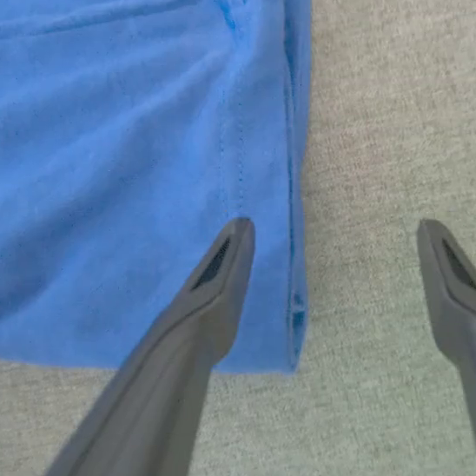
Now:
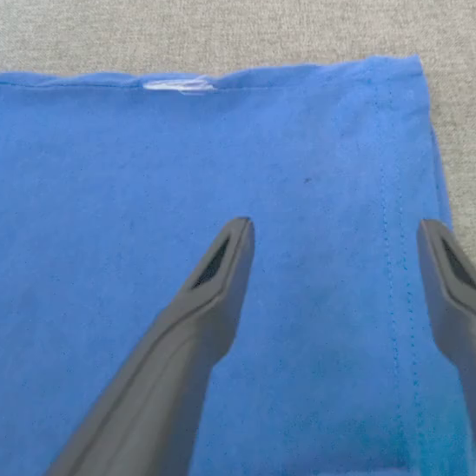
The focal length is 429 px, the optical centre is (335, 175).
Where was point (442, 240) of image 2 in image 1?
on the gripper
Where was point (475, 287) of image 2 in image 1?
on the gripper
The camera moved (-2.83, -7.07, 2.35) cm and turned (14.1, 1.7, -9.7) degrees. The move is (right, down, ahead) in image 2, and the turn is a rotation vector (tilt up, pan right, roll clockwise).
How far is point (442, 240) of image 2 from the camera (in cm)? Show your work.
Match in image 1: it moves with the camera, so can't triangulate
Estimated depth: about 9.7 cm
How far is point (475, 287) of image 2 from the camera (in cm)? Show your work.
Match in image 1: it moves with the camera, so can't triangulate
Estimated depth: about 8.5 cm
